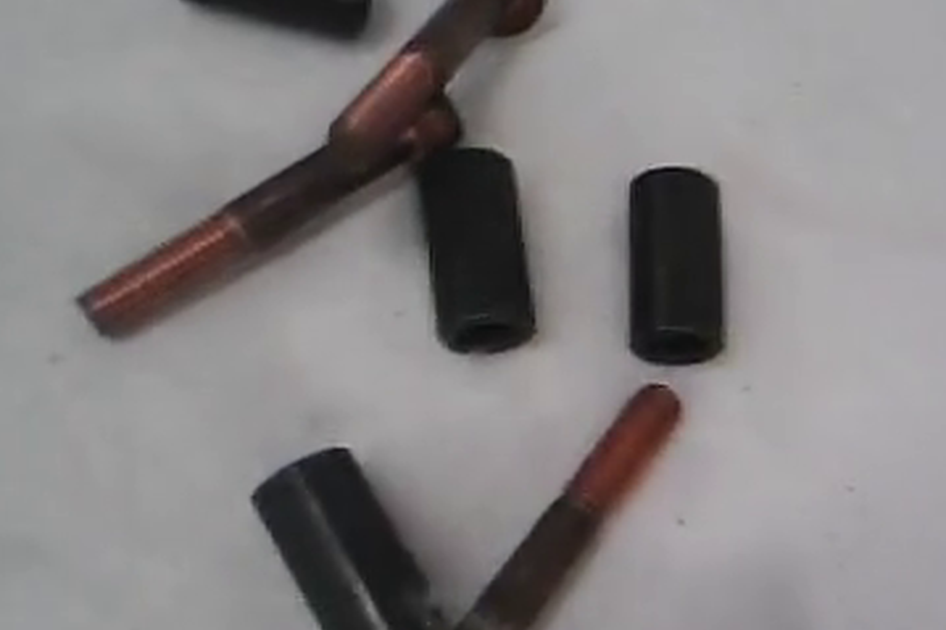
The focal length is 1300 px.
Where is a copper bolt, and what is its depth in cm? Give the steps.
Location: (217, 249)
Opposite edges: (94, 324), (451, 105)
Size in the image = √((451 - 94)² + (324 - 105)²) = 419 px
True size ≈ 7.5 cm
Depth = focal length · true size / size in the image = 1300 · 7.5 / 419 = 23.3 cm
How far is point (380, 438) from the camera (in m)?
0.24
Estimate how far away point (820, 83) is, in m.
0.28
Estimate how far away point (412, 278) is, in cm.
24.9
